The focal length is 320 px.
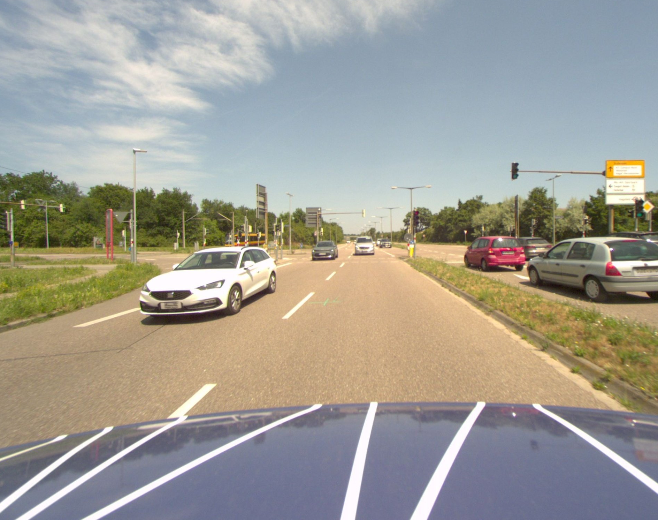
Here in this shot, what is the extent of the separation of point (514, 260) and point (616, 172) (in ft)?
50.0

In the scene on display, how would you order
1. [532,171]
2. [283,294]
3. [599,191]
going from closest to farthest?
[283,294] < [532,171] < [599,191]

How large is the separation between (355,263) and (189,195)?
6940 cm

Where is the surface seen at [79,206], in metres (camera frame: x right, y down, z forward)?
(-48.43, -10.70, 70.73)

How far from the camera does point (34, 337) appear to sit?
7.14 meters

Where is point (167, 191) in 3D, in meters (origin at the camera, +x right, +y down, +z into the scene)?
(-35.38, -15.58, 77.03)

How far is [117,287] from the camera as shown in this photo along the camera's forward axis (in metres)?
11.8

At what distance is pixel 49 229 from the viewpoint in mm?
67186

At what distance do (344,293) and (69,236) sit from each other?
76823 mm

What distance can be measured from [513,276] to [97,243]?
6555 cm

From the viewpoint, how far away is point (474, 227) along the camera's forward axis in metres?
59.7

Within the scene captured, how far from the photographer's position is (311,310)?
25.7 feet

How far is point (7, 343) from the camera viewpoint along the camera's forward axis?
6.90m

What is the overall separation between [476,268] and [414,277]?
14.6 feet

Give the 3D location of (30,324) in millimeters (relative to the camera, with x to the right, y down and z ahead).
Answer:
(-6172, 1341, 7797)

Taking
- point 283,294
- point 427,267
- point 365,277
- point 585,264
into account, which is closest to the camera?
point 585,264

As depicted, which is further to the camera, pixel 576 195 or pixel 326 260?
pixel 576 195

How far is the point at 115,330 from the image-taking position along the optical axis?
7.23 meters

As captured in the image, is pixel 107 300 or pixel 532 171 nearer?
pixel 107 300

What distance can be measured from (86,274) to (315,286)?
12193 millimetres

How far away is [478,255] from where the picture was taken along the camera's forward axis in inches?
525

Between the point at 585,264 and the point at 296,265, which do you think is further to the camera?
the point at 296,265

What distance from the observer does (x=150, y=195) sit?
7453 centimetres
